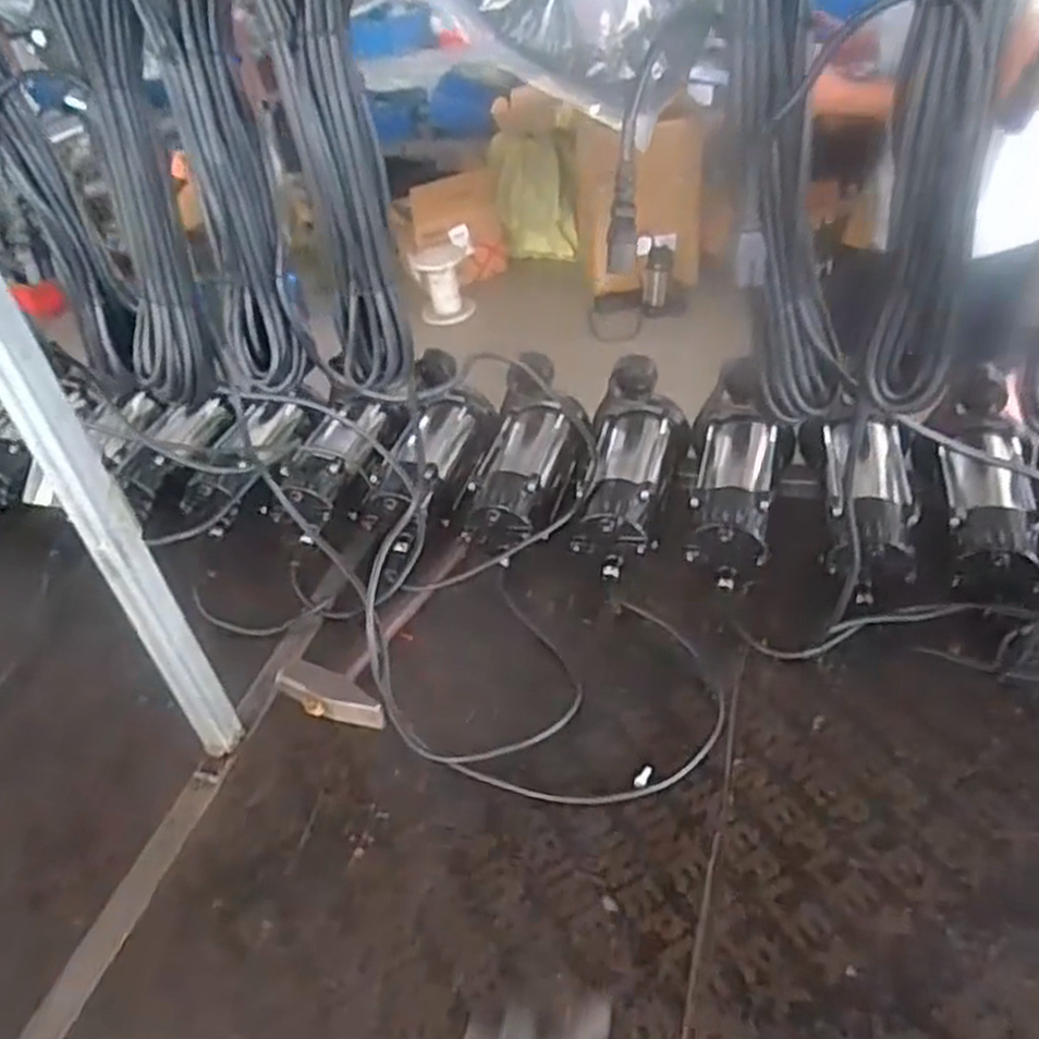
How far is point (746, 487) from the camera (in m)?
0.955
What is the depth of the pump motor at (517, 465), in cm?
106.0
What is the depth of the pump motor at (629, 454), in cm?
102.9
